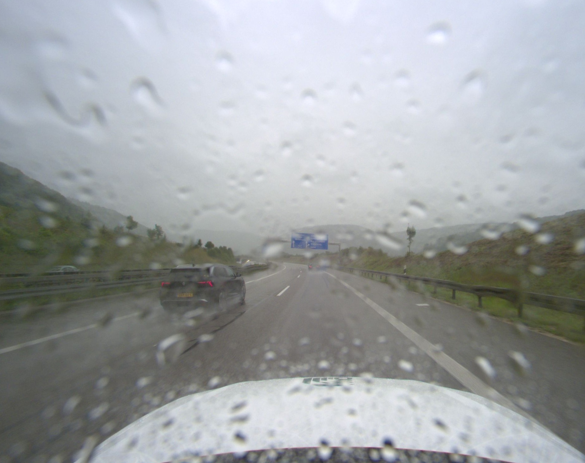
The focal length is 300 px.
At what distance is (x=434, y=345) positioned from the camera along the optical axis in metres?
5.02

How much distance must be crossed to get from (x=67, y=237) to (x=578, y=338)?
201 ft

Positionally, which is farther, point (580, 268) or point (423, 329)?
point (580, 268)

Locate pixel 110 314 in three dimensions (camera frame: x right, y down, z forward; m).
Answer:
(-4.31, 1.98, 7.65)

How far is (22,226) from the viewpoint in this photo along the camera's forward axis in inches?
1992

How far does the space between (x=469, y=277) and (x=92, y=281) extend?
2012 centimetres

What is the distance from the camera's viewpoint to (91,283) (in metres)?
15.4

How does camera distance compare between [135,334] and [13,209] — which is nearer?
[135,334]

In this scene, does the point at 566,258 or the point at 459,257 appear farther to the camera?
the point at 459,257

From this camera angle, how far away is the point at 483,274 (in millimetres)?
15736

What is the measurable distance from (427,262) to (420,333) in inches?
903

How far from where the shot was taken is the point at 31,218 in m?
55.7

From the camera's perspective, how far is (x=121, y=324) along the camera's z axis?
307 inches

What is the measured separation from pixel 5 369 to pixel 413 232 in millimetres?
36217

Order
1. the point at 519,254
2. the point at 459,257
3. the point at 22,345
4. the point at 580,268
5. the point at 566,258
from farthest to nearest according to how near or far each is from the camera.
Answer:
the point at 459,257, the point at 519,254, the point at 566,258, the point at 580,268, the point at 22,345

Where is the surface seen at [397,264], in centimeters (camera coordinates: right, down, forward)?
(1322, 403, 3662)

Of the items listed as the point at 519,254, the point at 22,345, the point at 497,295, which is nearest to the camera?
the point at 22,345

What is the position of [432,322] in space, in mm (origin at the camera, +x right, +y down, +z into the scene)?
(3366, 2139, 6775)

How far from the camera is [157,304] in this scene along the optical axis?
797 cm

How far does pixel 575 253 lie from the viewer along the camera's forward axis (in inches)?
461

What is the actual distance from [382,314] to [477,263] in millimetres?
13345

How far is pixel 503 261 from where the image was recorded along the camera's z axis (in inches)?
614

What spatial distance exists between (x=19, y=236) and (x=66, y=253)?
199 inches
